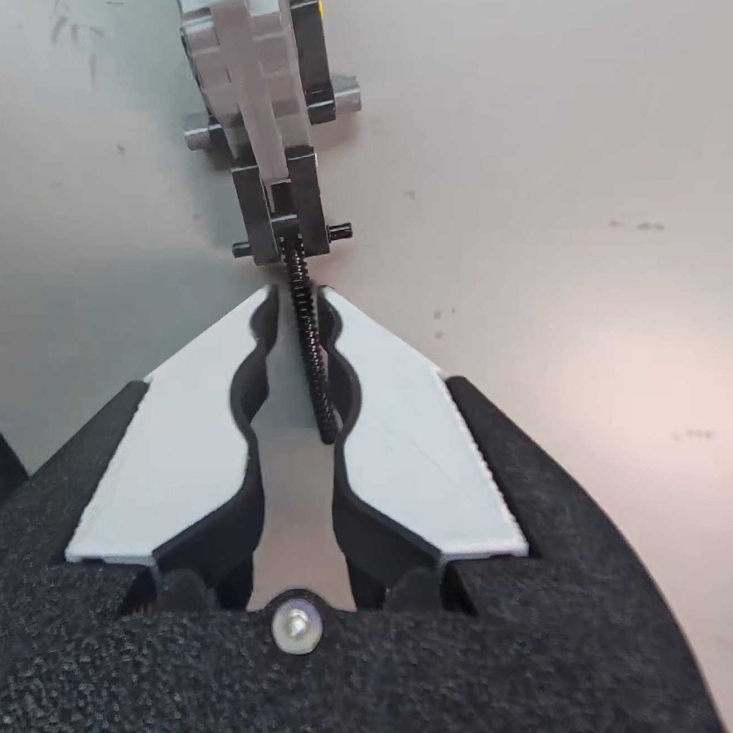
### I want to know how far point (197,570) is from the camera. Answer in inches. Format: JSON
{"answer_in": 2.6}

### Let me check the distance from point (718,115) to the black ribbed hose near (310,357). Answer in inches. Format: JSON
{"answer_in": 5.8}

### Taking depth into account, what's the distance between point (585,24) and point (197,570) in inches? Format: JSON
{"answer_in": 7.1}

### For this image, determine the depth of point (477,305). Answer in inches. Format: JSON
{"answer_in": 6.4}

### quick q: point (585,24) under 3.7 inches from the cam? Format: JSON
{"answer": false}

### what is distance of the black ribbed hose near (310,357) to the camera
Answer in inches. Format: JSON
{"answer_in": 6.1}

### Depth order question: does point (707,492) come after point (238,15) going away from the camera? Format: JSON
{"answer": true}

### Estimate how far from the lens point (718,115) is. Answer in inches. Format: JSON
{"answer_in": 6.0}

